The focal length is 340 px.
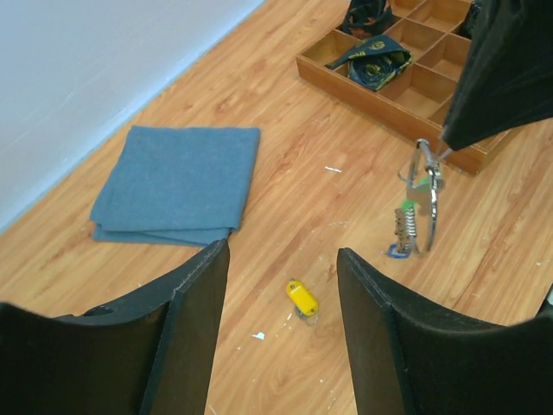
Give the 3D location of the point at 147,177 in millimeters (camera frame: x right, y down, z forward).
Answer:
(-218, -53, 545)

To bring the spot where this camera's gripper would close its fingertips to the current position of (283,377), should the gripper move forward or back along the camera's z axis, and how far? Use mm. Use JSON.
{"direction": "forward", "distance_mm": 225}

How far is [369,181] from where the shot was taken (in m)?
0.477

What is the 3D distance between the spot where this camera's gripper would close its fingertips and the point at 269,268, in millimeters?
300

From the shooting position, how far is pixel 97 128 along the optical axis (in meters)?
0.648

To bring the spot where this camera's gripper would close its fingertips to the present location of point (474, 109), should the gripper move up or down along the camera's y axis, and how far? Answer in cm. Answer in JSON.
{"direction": "up", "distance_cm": 6.6}

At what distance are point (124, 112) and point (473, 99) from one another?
2.191ft

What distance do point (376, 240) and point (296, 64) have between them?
39.1 centimetres

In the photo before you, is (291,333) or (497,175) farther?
(497,175)

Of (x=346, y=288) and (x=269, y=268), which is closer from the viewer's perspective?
(x=346, y=288)

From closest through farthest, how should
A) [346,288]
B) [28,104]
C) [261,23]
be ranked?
[346,288] → [28,104] → [261,23]

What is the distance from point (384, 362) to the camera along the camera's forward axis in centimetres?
7.7

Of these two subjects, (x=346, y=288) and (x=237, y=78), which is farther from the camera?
(x=237, y=78)

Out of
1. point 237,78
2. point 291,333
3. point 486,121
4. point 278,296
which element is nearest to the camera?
point 486,121

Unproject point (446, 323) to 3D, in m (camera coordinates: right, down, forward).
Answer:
(0.033, 0.023, 0.067)

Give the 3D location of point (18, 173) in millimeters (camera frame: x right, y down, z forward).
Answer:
(-461, -65, 583)

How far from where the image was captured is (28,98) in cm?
54.4

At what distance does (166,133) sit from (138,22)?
0.224 m

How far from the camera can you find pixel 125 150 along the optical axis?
57.4 centimetres

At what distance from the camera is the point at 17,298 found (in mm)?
504

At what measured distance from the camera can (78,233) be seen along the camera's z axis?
543 mm

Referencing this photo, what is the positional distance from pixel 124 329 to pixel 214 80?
68.0 cm

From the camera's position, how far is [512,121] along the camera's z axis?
159 millimetres

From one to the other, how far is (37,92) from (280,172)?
423mm

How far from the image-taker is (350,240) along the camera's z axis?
438mm

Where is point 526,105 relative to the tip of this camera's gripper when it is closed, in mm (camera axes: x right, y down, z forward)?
(112, -66, 3)

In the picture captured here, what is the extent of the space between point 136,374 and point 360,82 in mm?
522
